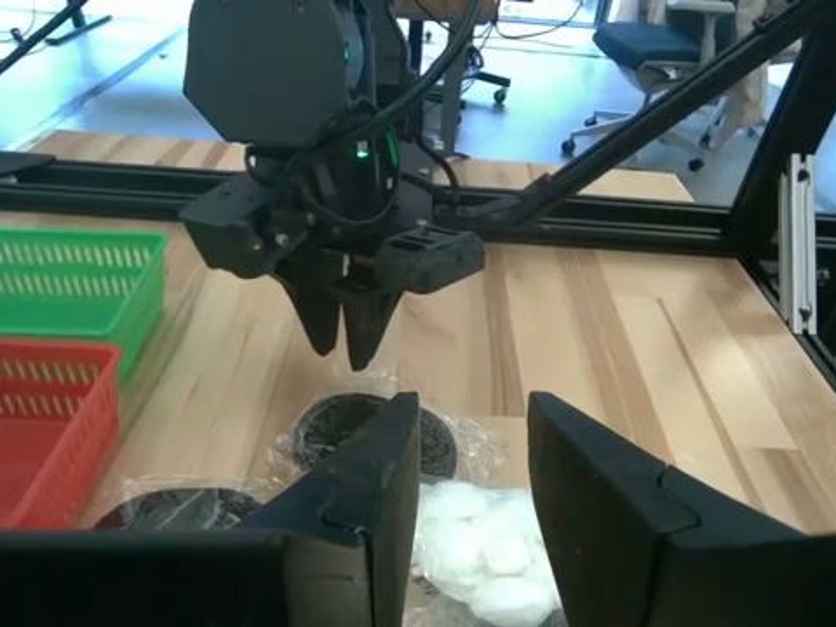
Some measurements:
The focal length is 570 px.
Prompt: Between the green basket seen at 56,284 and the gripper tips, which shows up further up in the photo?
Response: the green basket seen at 56,284

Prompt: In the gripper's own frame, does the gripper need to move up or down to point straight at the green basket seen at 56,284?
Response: down

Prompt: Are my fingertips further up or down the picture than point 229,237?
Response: down

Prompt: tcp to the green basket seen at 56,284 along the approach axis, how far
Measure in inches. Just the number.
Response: 11.9

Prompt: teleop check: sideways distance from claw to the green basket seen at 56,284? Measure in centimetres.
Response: left 29.0

